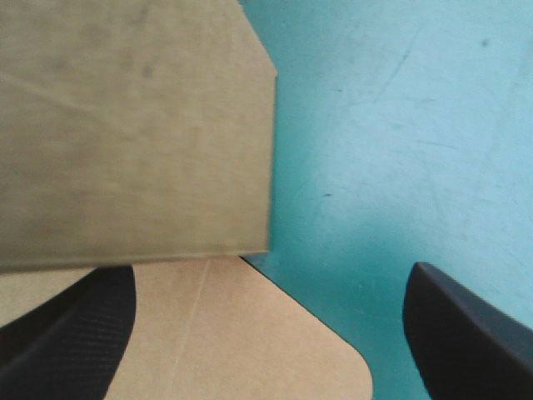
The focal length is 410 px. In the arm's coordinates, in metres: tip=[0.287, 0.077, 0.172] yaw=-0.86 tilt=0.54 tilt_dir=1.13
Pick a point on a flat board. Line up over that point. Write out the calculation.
Flat board: at (234, 332)
Where the gripper would land: (309, 265)
Offset right in the image ≈ -0.038 m
Offset up in the image ≈ -0.035 m
Image right, in the arm's axes = (cos(yaw), sin(yaw)) = (cos(-0.86), sin(-0.86)) = (0.652, -0.758)
Image up, in the arm's axes = (-sin(yaw), cos(yaw)) = (0.758, 0.652)
Move = offset right × image right + offset up × image up = -0.038 × (0.652, -0.758) + (-0.035) × (0.758, 0.652) = (-0.051, 0.006) m
Target = tip + move = (0.287, 0.077) + (-0.051, 0.006) = (0.236, 0.083) m
Length of the move = √((-0.051)² + 0.006²) = 0.051 m
Lined up already (within 0.02 m)? 0.051 ≥ 0.02, so no
